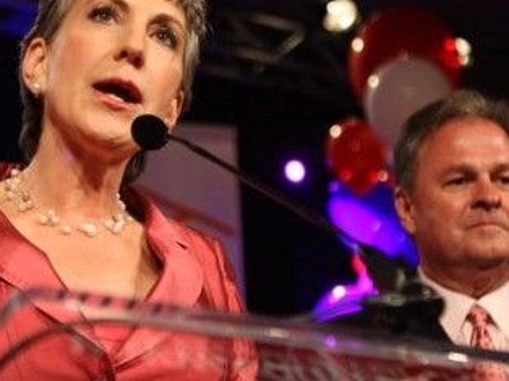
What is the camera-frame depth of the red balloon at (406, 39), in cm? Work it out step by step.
Edges: (348, 53), (459, 53)
Physical size across the view ≈ 34.9 cm
Size in the image = 459 − 348 = 111 px
Focal length ≈ 1230 px
Depth = focal length × physical size ÷ size in the image = 1230 × 34.9 ÷ 111 = 386.7 cm
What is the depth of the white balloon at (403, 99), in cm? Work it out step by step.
Edges: (373, 130), (439, 68)
Physical size across the view ≈ 26.9 cm
Size in the image = √((439 − 373)² + (130 − 68)²) = 91 px
Depth = focal length × physical size ÷ size in the image = 1230 × 26.9 ÷ 91 = 363.6 cm
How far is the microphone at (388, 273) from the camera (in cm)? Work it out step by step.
Edges: (130, 134), (438, 316)
Physical size across the view ≈ 35.2 cm
Size in the image = √((438 − 130)² + (316 − 134)²) = 358 px
Depth = focal length × physical size ÷ size in the image = 1230 × 35.2 ÷ 358 = 120.9 cm
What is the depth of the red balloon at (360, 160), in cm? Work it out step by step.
Edges: (357, 118), (357, 194)
Physical size across the view ≈ 27.0 cm
Size in the image = 194 − 118 = 76 px
Depth = focal length × physical size ÷ size in the image = 1230 × 27.0 ÷ 76 = 437.0 cm
